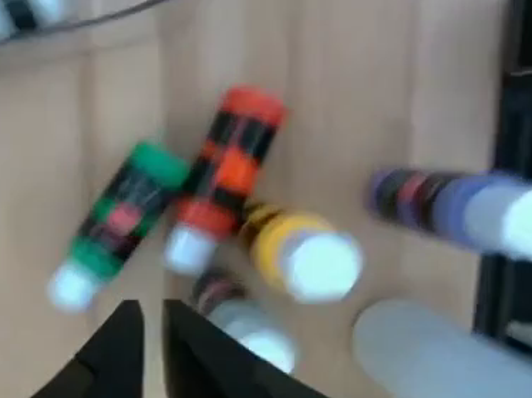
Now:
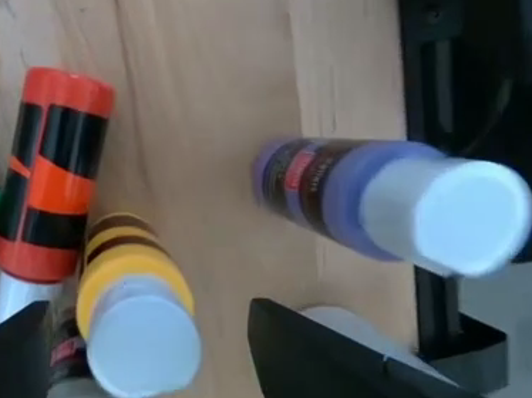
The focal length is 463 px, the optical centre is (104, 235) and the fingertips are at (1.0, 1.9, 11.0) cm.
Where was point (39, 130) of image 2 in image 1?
[230, 130]
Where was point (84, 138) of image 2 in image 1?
[261, 141]
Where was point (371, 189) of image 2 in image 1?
[475, 200]
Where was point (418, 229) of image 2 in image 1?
[509, 225]
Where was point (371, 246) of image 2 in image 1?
[467, 239]
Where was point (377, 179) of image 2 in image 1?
[479, 194]
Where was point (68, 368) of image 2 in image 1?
[228, 293]
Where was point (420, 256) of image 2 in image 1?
[505, 242]
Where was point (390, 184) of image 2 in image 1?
[489, 197]
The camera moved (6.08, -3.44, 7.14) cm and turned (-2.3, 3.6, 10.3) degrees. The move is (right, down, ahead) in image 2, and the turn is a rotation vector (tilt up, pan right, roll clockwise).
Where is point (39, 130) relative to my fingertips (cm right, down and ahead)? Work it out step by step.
In image 1: (230, 130)
Lens distortion: small
Without the rotation = (230, 130) rotated by (2.3, -3.6, -10.3) degrees = (178, 94)
Shift in x = 178 - 39 = 139 px
Pixels from centre = 178 - 104 = 74 px
Depth = (focal length · move right - pixels from centre · move ahead) / shift = (463 · 6.08 - 74 · 7.14) / 139 = (2815.04 - 528.36) / 139 = 2286.68 / 139 = 16.5 cm
Right of the camera = (x - centre x) · depth / focal length = (39 - 104) · 16.5 / 463 = -2.3 cm
Down from the camera = (y - centre y) · depth / focal length = (130 - 235) · 16.5 / 463 = -3.7 cm
Offset = (right, down, depth) - fingertips = (-2.3, -3.7, 16.5) - (1.0, 1.9, 11.0) = (-3.3, -5.6, 5.5) cm
Between the fingers? no
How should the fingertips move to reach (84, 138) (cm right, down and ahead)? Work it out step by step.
In image 1: (261, 141)
Lens distortion: small
Without the rotation = (261, 141) rotated by (2.3, -3.6, -10.3) degrees = (210, 100)
Shift in x = 210 - 84 = 126 px
Pixels from centre = 210 - 104 = 106 px
Depth = (focal length · move right - pixels from centre · move ahead) / shift = (463 · 6.08 - 106 · 7.14) / 126 = (2815.04 - 756.84) / 126 = 2058.2 / 126 = 16.3 cm
Right of the camera = (x - centre x) · depth / focal length = (84 - 104) · 16.3 / 463 = -0.7 cm
Down from the camera = (y - centre y) · depth / focal length = (138 - 235) · 16.3 / 463 = -3.4 cm
Offset = (right, down, depth) - fingertips = (-0.7, -3.4, 16.3) - (1.0, 1.9, 11.0) = (-1.7, -5.3, 5.3) cm
Between the fingers? no
